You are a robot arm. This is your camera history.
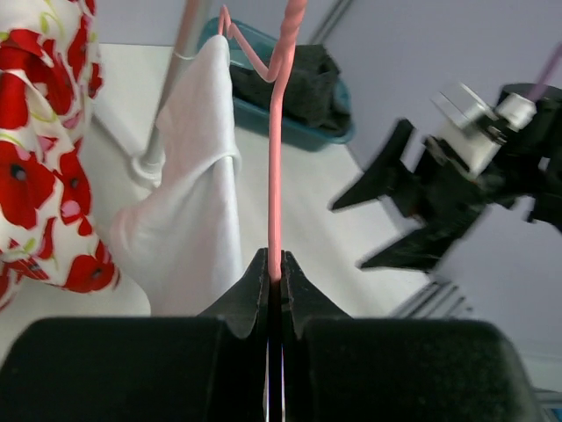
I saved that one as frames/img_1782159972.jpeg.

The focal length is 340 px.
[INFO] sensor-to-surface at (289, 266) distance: 12.0 centimetres
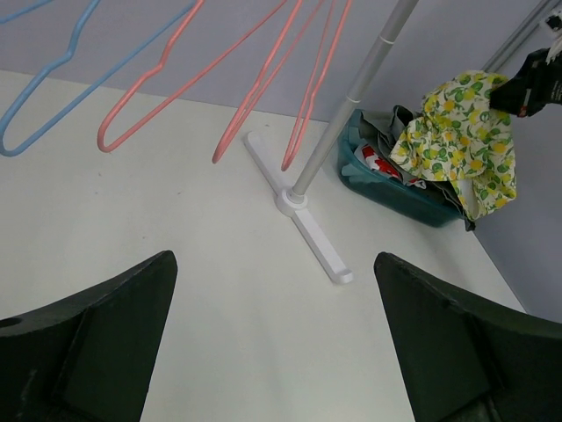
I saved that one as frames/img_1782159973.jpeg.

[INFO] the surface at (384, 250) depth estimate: 70.0 centimetres
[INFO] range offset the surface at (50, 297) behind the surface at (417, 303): 31.1 centimetres
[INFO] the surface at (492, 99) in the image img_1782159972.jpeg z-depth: 68.7 centimetres
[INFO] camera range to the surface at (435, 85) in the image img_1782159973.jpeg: 91.2 centimetres
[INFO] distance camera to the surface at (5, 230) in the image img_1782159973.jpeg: 44.3 centimetres
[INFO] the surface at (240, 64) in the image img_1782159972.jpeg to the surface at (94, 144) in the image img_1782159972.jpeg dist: 42.0 centimetres
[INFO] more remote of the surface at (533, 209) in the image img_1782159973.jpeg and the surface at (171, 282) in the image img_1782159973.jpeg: the surface at (533, 209) in the image img_1782159973.jpeg
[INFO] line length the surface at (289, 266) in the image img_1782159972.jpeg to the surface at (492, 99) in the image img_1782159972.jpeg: 75.0 centimetres
